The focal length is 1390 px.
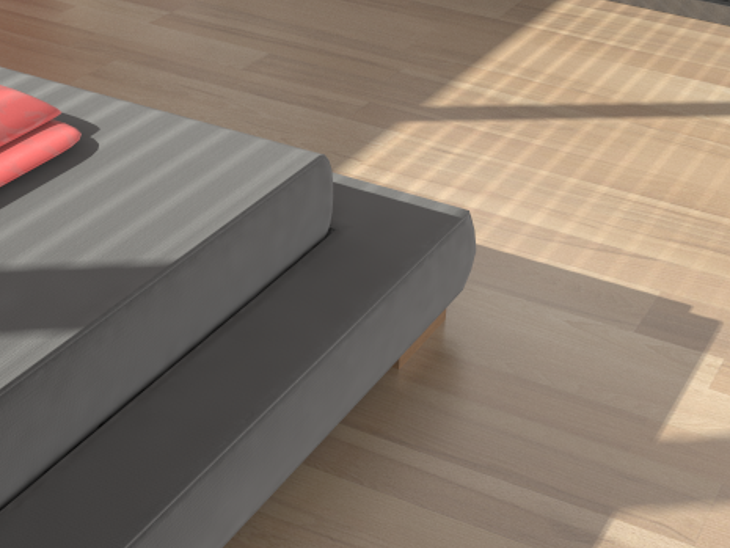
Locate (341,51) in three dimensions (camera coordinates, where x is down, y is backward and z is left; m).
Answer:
(-0.50, -3.11, 0.05)

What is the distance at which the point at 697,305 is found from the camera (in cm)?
222

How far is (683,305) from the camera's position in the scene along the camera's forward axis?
2216 millimetres

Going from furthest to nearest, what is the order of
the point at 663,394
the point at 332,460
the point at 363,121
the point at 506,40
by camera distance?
the point at 506,40 → the point at 363,121 → the point at 663,394 → the point at 332,460

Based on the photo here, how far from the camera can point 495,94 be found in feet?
9.61

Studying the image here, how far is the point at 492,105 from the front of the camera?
9.44 ft

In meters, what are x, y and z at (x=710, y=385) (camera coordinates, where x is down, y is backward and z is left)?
(0.16, -2.02, -0.51)

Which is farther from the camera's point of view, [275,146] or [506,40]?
[506,40]

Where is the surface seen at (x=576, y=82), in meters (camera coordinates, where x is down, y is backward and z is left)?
(-0.42, -3.01, -0.46)

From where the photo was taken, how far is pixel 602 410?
77.1 inches

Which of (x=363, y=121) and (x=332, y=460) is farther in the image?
(x=363, y=121)

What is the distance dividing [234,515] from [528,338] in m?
0.67

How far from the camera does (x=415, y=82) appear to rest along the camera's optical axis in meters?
2.97

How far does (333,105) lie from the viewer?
2840 millimetres

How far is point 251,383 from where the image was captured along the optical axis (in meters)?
1.66

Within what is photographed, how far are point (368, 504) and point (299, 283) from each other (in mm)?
308

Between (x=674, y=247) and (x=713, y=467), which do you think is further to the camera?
(x=674, y=247)

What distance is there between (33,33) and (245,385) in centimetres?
170

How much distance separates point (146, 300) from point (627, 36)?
1973 millimetres

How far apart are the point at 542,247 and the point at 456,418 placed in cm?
53

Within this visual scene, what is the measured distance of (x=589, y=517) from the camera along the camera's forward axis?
1761 mm

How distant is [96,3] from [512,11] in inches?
39.3

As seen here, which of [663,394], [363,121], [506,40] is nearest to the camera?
[663,394]
